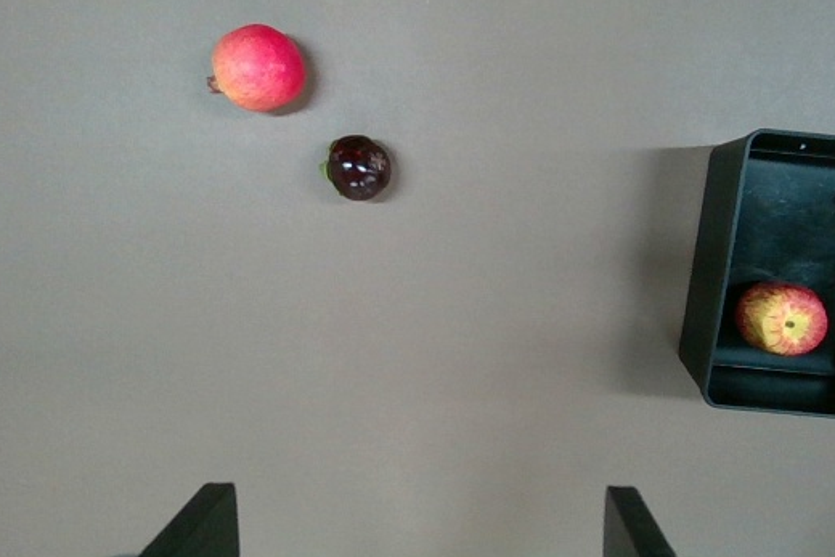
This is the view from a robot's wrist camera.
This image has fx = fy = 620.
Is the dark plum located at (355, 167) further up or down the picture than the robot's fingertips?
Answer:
Up
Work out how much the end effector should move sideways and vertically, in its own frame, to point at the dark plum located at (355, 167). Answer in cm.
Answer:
Left 8.5 centimetres and up 13.1 centimetres
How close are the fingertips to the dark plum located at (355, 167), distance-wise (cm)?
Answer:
Roughly 44.2 centimetres
